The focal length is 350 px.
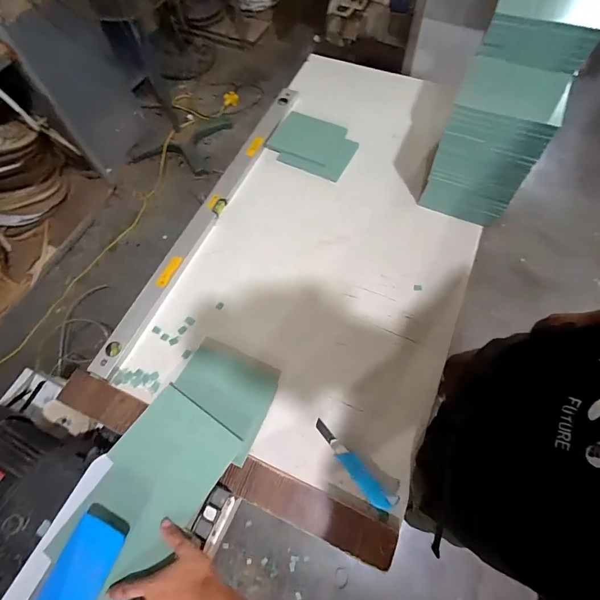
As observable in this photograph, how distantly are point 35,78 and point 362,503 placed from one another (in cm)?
189.9

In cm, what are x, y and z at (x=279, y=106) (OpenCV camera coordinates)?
(-6.7, -62.0, 111.4)

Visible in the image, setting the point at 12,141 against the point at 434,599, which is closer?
the point at 434,599

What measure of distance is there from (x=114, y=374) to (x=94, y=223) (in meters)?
1.378

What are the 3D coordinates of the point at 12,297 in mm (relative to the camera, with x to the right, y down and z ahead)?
(-1390, -12, 1679)

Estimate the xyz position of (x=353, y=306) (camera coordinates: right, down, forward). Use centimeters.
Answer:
(12.6, 1.5, 81.9)

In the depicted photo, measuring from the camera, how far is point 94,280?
6.071 ft

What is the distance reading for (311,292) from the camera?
83.1 centimetres

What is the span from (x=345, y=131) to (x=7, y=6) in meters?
1.485

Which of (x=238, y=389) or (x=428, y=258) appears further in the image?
(x=428, y=258)

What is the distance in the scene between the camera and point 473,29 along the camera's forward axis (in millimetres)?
1616

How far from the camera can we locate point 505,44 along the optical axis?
68.6 centimetres

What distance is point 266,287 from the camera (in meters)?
0.840

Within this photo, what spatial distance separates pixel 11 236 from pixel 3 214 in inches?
4.49

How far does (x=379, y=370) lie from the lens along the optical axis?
759mm

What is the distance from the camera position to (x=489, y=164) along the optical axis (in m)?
0.746

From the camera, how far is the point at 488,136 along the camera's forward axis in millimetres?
700

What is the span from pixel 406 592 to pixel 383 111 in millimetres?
1764

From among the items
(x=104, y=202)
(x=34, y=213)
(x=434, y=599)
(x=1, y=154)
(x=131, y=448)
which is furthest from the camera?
(x=104, y=202)

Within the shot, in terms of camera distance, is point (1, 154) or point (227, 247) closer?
point (227, 247)

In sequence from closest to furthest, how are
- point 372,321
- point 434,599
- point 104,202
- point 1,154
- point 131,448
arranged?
point 131,448 → point 372,321 → point 434,599 → point 1,154 → point 104,202

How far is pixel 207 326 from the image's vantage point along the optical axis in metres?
0.803

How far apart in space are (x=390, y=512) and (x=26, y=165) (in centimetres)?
212.2
